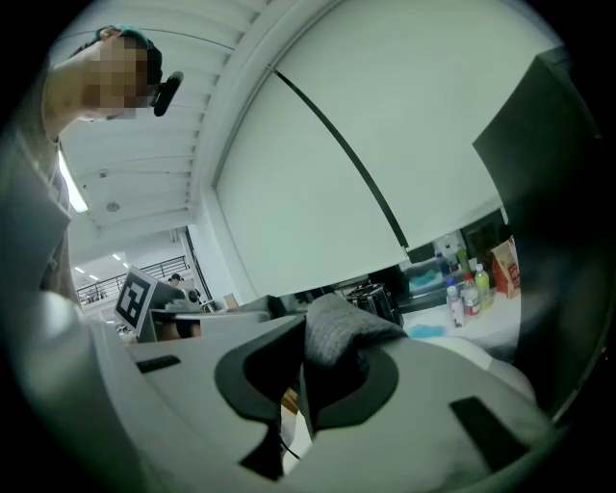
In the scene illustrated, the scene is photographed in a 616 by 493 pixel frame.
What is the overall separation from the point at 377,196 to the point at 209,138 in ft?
6.001

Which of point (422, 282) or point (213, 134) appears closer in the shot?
point (422, 282)

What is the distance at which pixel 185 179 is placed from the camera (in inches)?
69.59

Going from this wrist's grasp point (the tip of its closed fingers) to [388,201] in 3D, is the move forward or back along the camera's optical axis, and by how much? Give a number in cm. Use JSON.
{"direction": "forward", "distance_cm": 50.8}

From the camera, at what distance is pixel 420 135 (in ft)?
1.441

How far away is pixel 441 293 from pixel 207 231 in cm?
263.3

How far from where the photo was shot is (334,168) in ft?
2.393

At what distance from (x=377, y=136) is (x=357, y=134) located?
104mm

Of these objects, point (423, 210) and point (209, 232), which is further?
point (209, 232)

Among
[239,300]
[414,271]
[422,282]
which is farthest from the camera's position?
[239,300]

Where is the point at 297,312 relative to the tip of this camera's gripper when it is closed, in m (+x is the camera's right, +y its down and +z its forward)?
(-0.130, 0.756, 1.532)

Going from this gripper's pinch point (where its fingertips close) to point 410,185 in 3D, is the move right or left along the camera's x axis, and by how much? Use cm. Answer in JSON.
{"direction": "right", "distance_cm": 44.7}

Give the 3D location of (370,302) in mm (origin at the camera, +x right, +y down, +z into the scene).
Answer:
(307, 294, 676)

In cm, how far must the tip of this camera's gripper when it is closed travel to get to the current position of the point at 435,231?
69.6

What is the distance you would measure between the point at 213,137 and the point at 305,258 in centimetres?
162.2

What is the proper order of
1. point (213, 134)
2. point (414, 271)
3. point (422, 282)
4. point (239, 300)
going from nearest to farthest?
1. point (422, 282)
2. point (414, 271)
3. point (213, 134)
4. point (239, 300)

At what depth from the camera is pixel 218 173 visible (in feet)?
5.486

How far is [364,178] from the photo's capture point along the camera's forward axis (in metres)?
0.653

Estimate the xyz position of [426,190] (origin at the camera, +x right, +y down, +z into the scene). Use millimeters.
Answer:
(496, -230, 496)

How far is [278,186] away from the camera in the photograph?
1.026 meters

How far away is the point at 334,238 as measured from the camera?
845 millimetres

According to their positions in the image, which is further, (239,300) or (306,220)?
(239,300)

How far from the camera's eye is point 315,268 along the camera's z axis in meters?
0.999

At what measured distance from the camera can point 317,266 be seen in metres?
0.984

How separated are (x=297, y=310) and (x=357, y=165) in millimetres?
1646

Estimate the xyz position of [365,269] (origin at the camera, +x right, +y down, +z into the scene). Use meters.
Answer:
(0.307, 0.135, 0.766)

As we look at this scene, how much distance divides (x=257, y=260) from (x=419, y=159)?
1.530 m
